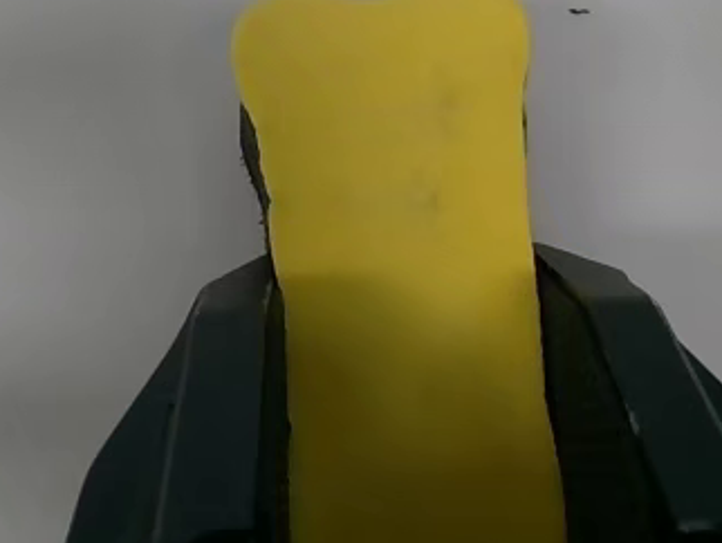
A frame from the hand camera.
### The surface at <158, 512> vs the eraser at pixel <402, 319>, which is nearer the lens?
the surface at <158, 512>

### The surface at <420, 223> vs the surface at <258, 467>, which is nearer the lens?
the surface at <258, 467>

### Estimate how far from the lens the surface at <494, 532> is.
0.082 m

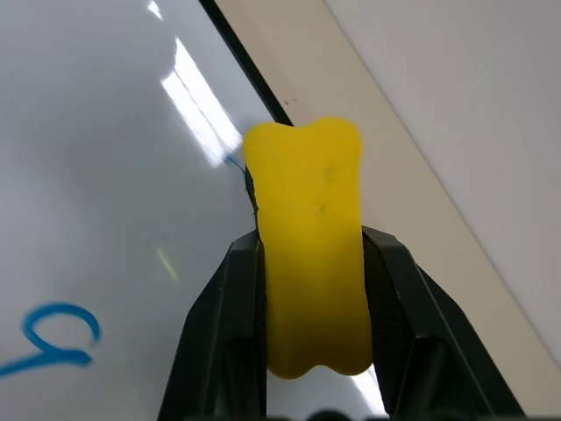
### The eraser at pixel <307, 175> vs the surface at <448, 203>, which is nearer the lens?
the eraser at pixel <307, 175>

### Estimate how far from the lens the surface at <351, 241> is.
0.086 m

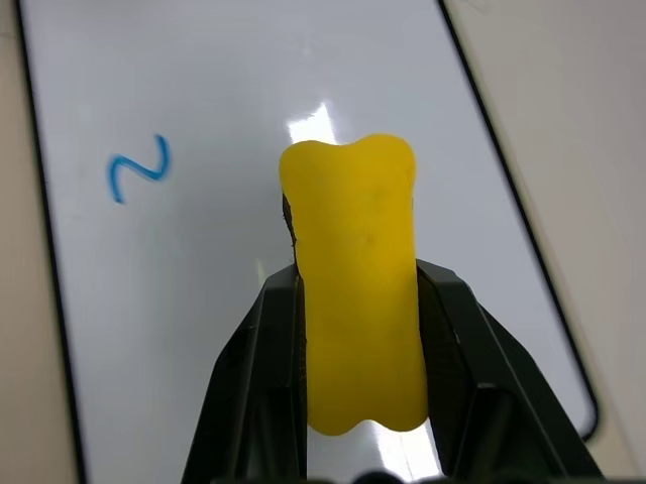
### The surface at <32, 52> vs the eraser at pixel <356, 292>, which is nearer the lens?
the eraser at pixel <356, 292>

### Estimate how far from the lens the surface at <504, 243> is.
0.188 m

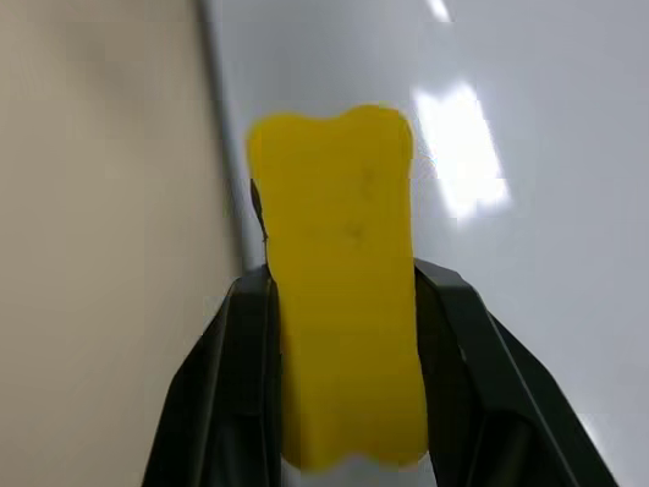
### The surface at <509, 361> vs the surface at <348, 136>, which is nearer the lens?
the surface at <509, 361>

### Estimate how far from the lens the eraser at pixel <340, 275> is.
0.084 m

